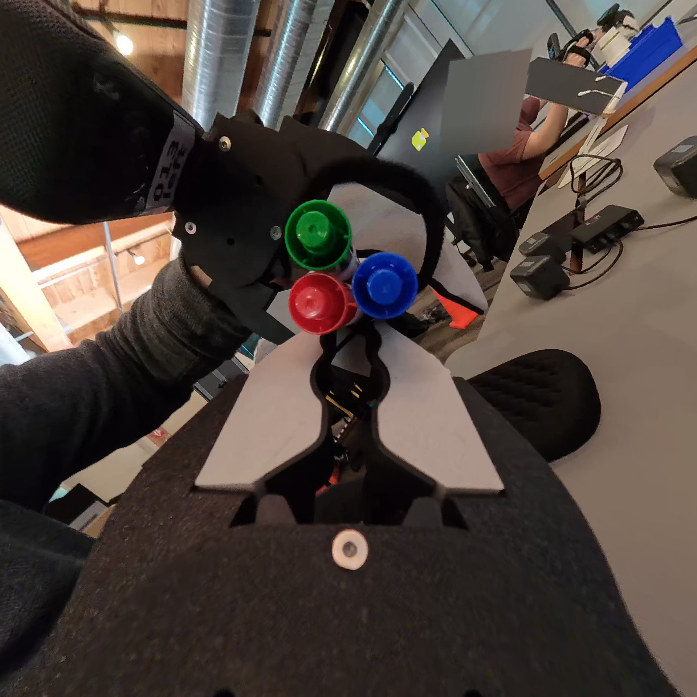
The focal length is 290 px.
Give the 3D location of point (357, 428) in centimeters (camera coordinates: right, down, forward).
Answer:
(7.7, 72.0, 263.0)

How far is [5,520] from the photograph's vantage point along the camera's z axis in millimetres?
261

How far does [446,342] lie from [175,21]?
347.9 cm

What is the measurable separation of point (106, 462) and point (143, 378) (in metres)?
4.67

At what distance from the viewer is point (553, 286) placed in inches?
18.17

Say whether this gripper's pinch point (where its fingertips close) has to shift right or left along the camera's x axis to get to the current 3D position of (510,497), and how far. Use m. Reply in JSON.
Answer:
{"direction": "right", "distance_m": 0.033}

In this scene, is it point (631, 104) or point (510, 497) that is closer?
point (510, 497)

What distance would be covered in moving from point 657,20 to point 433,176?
2.46 meters

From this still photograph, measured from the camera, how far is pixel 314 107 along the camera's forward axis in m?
4.24

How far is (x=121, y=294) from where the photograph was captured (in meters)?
4.25

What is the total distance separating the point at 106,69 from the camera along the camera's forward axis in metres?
0.06

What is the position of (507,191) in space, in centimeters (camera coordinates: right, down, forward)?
(88.3, -87.1, 162.6)

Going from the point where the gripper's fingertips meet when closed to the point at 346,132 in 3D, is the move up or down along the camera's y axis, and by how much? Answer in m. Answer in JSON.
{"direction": "up", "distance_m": 3.403}

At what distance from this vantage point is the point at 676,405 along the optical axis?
17.5 centimetres

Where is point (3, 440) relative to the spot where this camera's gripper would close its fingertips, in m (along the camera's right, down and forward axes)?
(-0.333, 0.100, 0.140)

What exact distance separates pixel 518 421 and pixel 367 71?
485.6cm

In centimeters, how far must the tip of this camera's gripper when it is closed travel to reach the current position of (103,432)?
34.9

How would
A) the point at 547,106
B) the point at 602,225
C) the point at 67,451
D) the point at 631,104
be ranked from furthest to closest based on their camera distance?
the point at 547,106 > the point at 631,104 > the point at 602,225 > the point at 67,451

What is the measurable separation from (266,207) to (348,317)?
3.07 inches

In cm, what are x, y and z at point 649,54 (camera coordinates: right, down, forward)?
(109.9, -107.0, 106.6)

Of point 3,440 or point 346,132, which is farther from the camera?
point 346,132

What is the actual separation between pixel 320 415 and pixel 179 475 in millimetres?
34

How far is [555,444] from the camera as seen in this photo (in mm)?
202

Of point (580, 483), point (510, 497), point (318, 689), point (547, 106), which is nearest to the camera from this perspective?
point (318, 689)

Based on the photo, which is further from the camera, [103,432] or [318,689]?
[103,432]

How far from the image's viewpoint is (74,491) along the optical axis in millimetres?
1535

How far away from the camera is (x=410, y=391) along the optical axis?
0.287ft
